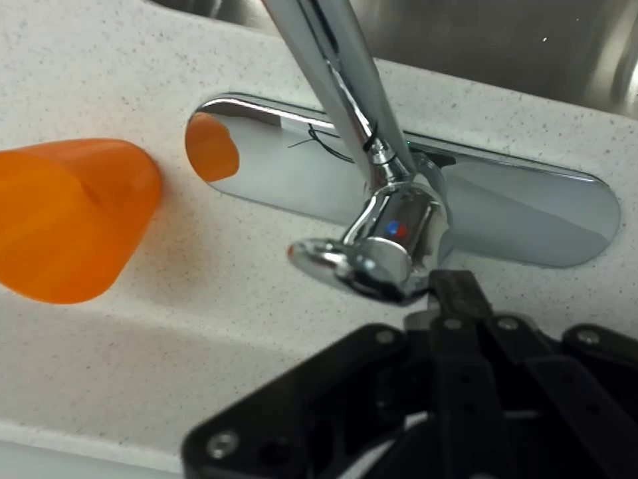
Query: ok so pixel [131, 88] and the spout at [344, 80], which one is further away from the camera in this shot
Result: Pixel [131, 88].
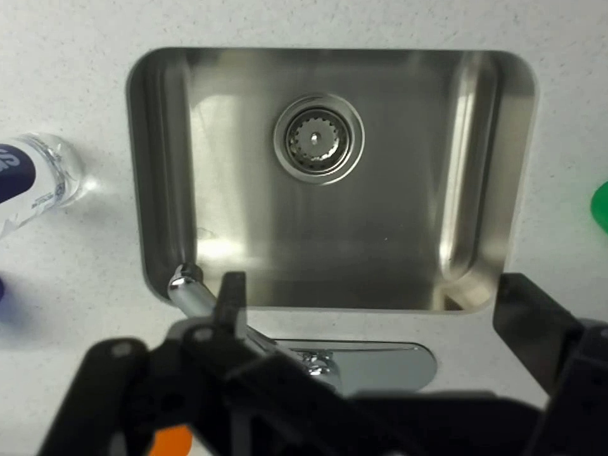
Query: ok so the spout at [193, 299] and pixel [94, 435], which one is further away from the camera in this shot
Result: The spout at [193, 299].
